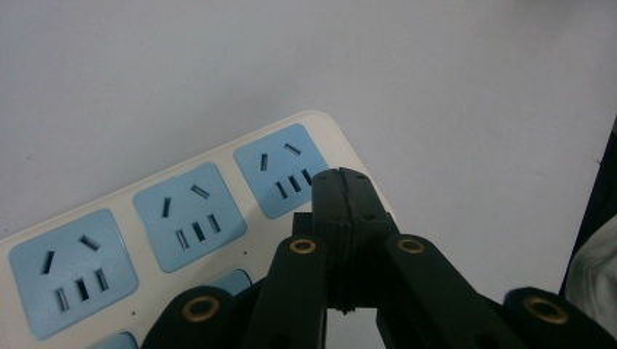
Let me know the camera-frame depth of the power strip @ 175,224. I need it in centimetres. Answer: About 12.1cm.
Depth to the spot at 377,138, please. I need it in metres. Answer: Somewhere near 0.182m.
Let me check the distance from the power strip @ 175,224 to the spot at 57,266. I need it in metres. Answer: They're about 0.041m apart.
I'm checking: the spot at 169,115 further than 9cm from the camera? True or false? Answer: true
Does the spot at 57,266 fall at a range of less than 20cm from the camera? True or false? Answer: true
